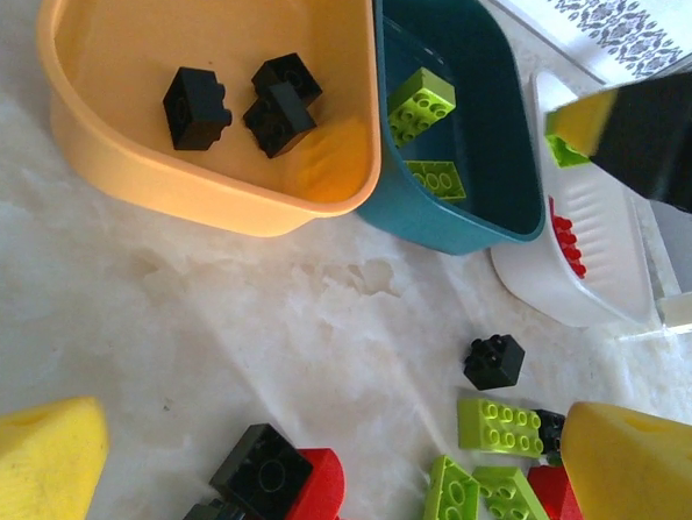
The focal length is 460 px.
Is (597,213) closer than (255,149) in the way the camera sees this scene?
No

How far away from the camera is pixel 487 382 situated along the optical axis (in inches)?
12.83

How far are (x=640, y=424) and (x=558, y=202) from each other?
48.3 centimetres

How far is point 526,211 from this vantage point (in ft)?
1.16

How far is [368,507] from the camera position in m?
0.25

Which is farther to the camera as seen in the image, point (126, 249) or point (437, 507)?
point (437, 507)

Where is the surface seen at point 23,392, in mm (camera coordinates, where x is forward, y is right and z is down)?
(175, -127, 52)

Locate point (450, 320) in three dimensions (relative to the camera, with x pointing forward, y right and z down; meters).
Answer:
(0.344, 0.078, 0.045)

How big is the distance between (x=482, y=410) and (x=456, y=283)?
0.10 m

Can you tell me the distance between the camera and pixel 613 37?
714 millimetres

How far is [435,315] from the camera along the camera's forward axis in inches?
13.20

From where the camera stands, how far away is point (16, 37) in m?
0.22

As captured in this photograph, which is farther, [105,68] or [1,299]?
[105,68]

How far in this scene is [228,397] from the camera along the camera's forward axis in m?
0.22

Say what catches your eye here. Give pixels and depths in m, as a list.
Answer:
- white container (618,275): 0.443 m
- orange-yellow container (141,187): 0.198 m

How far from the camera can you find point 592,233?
0.48 metres

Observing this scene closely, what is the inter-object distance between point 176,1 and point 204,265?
0.570 ft

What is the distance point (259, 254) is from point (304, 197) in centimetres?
4.9
